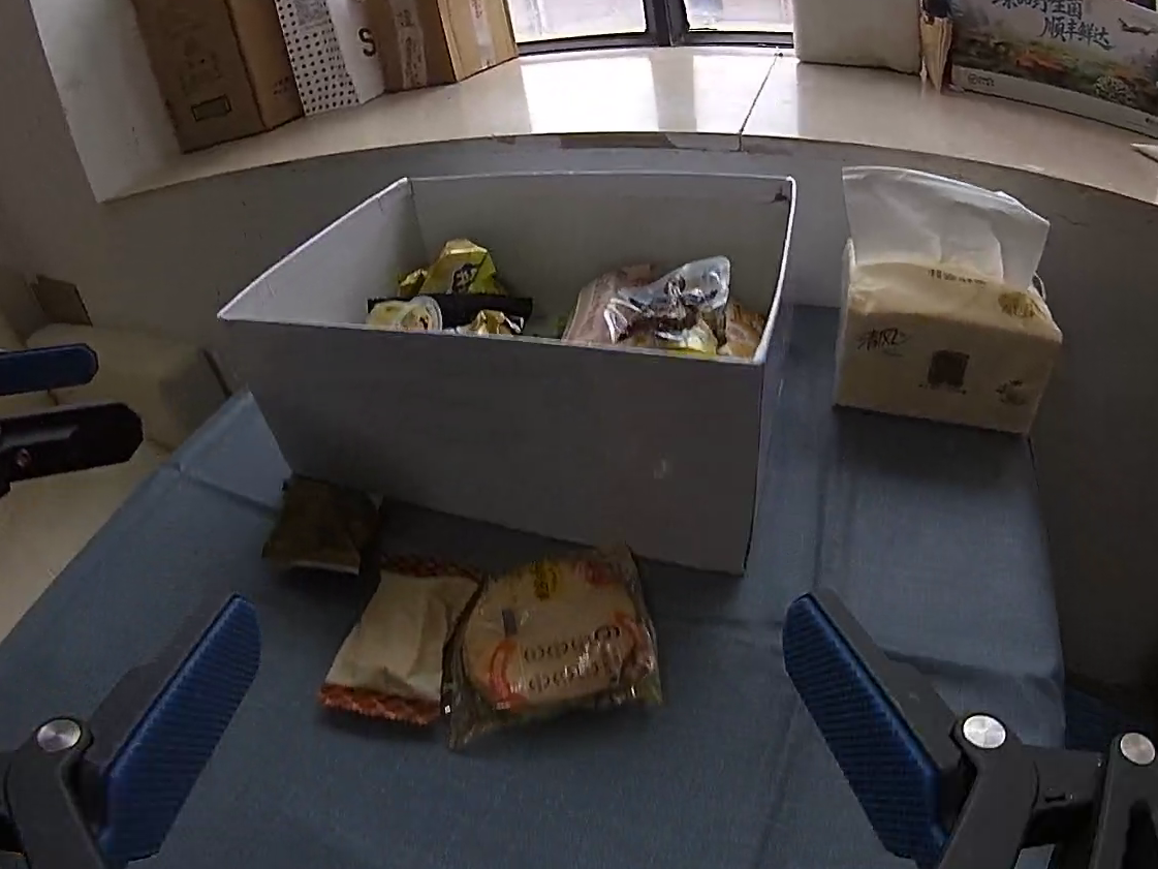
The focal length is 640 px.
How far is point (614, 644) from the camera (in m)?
0.247
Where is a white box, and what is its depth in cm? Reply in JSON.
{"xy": [528, 426], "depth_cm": 27.4}
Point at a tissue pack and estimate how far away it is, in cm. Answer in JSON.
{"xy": [946, 343], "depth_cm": 29.1}
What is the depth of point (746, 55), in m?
0.703
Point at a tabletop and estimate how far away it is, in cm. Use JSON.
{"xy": [889, 529], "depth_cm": 27.8}
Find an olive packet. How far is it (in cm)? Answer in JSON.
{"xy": [321, 529], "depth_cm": 31.8}
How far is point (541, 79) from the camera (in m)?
0.706
